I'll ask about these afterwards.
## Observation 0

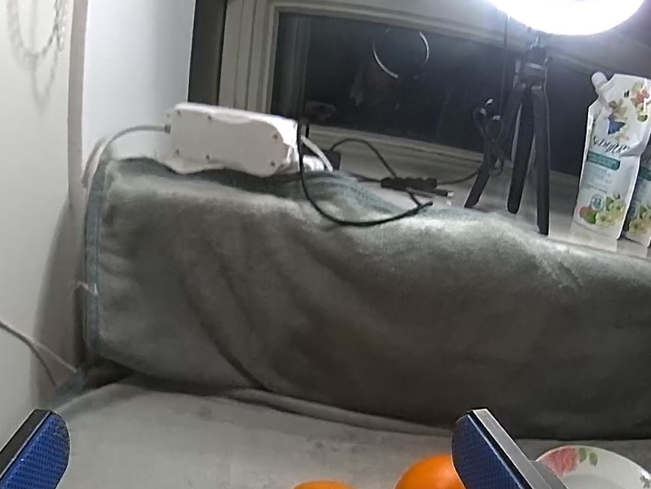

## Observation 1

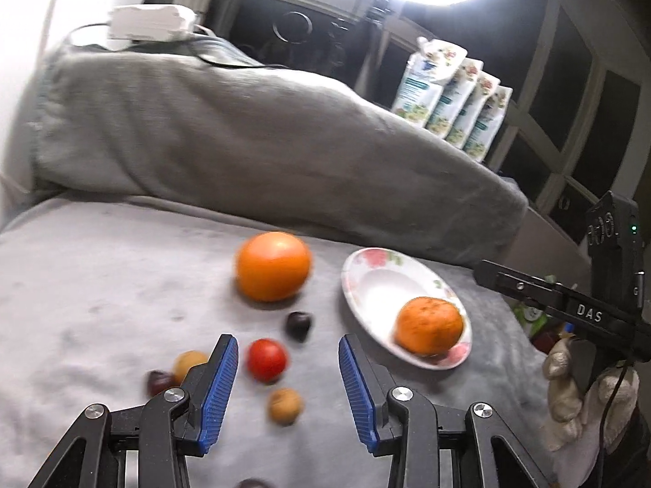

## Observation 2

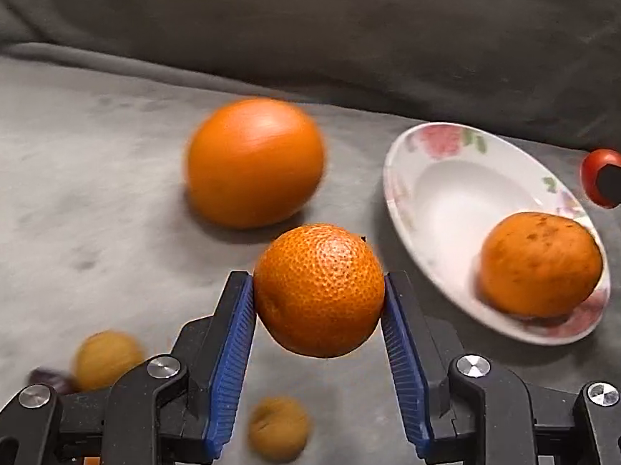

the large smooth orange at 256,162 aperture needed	71 mm
